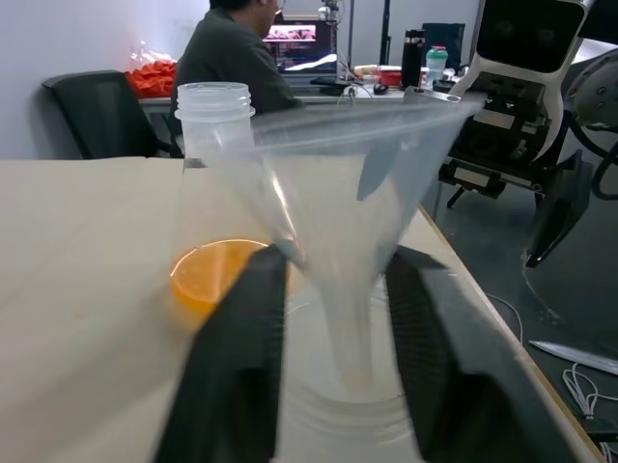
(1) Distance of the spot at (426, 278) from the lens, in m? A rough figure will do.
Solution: 0.07 metres
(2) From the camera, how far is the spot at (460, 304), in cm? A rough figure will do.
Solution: 7 centimetres
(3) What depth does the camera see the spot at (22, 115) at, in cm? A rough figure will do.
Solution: 79 centimetres
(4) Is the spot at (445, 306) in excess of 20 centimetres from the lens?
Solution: no
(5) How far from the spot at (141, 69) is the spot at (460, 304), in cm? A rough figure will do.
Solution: 146 centimetres
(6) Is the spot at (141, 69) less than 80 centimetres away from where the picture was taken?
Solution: no
